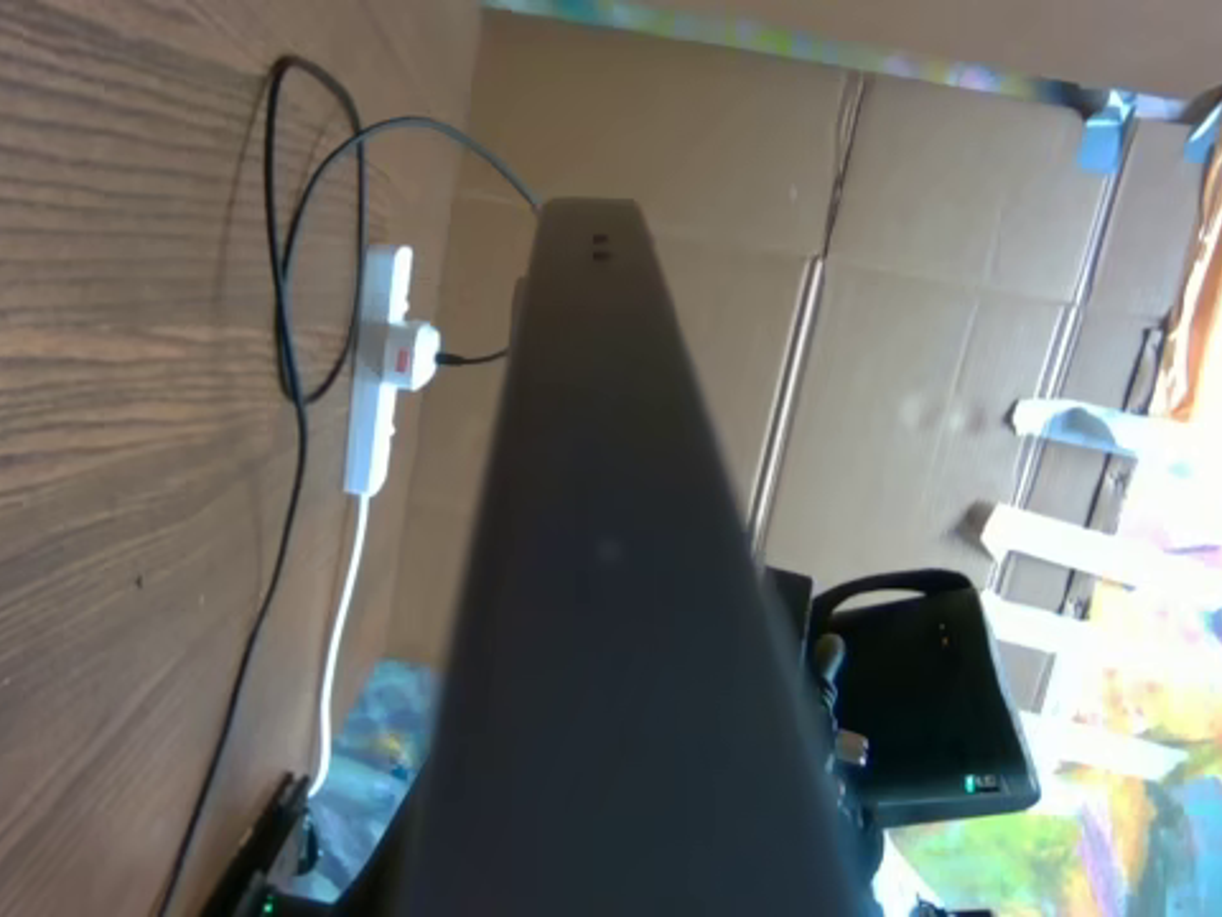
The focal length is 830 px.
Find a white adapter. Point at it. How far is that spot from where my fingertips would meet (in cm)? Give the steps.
Where the fingertips would meet: pixel (506, 752), depth ≈ 9.5 cm
White adapter: pixel (395, 357), depth ≈ 63.7 cm
Forward = object depth - fingertip depth = 63.7 - 9.5 = 54.2 cm
Right of the fingertips ≈ -9.1 cm
Down from the fingertips ≈ -11.2 cm
Distance = √(forward² + right² + down²) = √(54.2² + (-9.1)² + (-11.2)²) = 56.1 cm
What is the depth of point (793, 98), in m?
0.951
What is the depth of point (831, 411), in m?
1.006
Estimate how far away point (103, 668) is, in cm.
33.3
